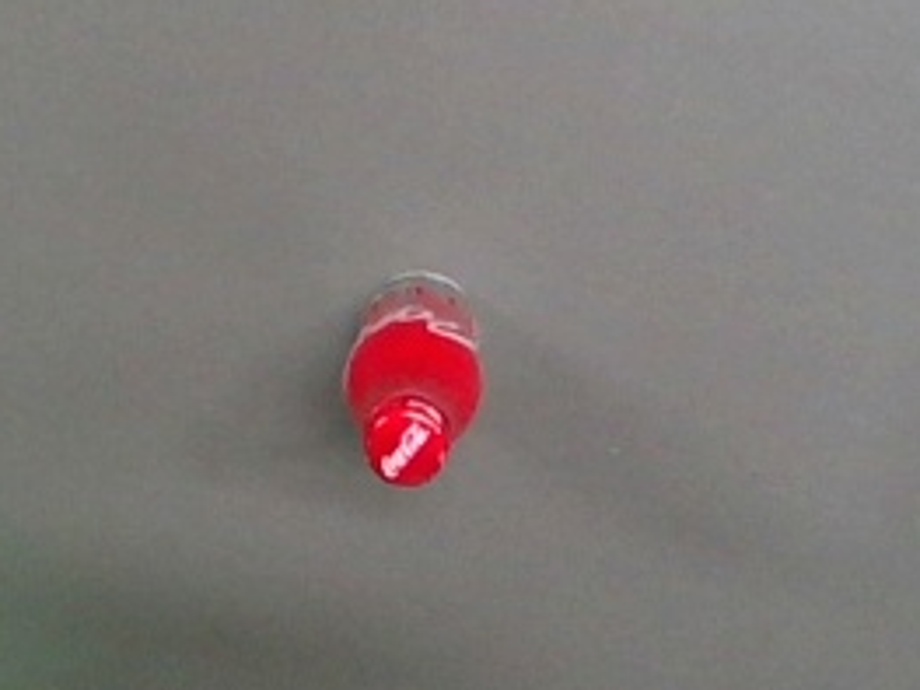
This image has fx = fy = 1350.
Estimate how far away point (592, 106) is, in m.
0.59
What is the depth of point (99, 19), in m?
0.59
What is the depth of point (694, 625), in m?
0.63
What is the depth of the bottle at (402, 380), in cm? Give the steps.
Actual size ≈ 5.0 cm
Edge pixels: (344, 380), (480, 380)
Size in pixels = 480 − 344 = 136 px
Distance from the camera = focal length × actual size ÷ size in pixels = 1350 × 5.0 ÷ 136 = 49.6 cm
